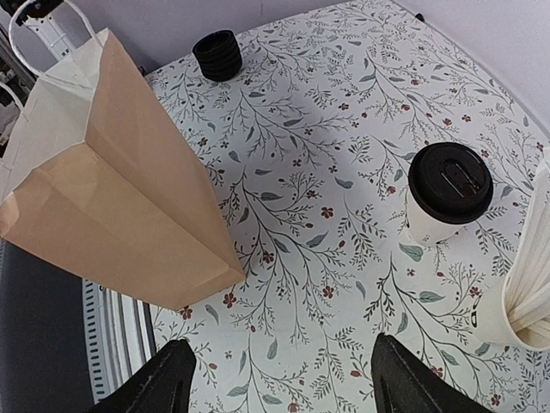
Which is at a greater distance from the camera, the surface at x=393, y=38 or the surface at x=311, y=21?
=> surface at x=311, y=21
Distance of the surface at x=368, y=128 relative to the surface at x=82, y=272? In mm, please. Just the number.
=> 423
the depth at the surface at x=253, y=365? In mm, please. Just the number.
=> 307
